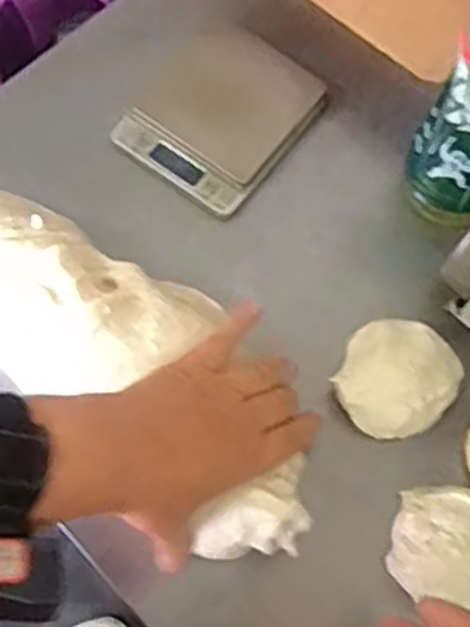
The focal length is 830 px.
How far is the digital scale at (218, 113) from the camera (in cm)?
59.1
